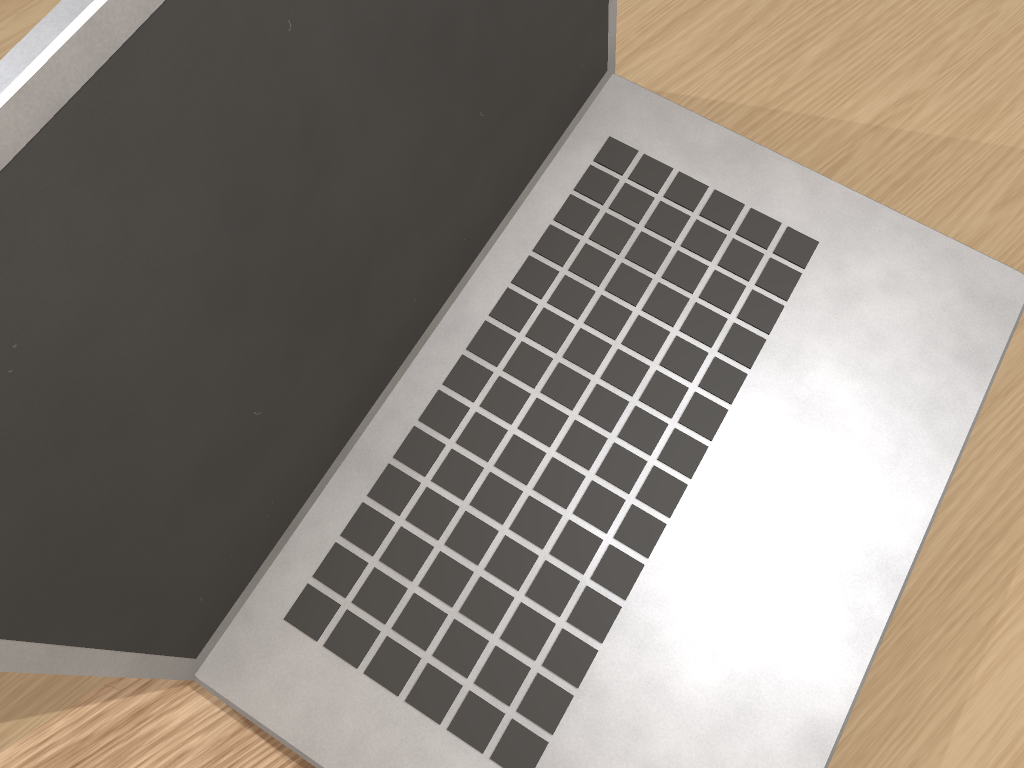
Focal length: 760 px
Operator: Could you estimate how far the laptop @ [458, 388] is from the camera?
Robot: 32.9 cm
Operator: Compute the norm of the vector from the laptop @ [458, 388] to pixel [379, 680].
Robot: 12.1 cm
Operator: How far into the scene is pixel [824, 535], counting from the camera?
Robot: 31.1 cm
Operator: How far back from the lens is pixel [175, 736]?
Robot: 29.7 cm
Operator: Which has more distance from the camera: pixel [315, 1] or pixel [379, 680]?
Robot: Pixel [379, 680]
